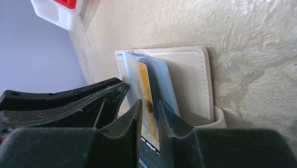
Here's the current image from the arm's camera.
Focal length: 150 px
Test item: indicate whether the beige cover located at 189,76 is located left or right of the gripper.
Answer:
right
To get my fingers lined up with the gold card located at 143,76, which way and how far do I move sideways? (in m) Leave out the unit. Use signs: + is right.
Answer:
-0.006
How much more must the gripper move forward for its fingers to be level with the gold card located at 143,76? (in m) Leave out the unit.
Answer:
0.013
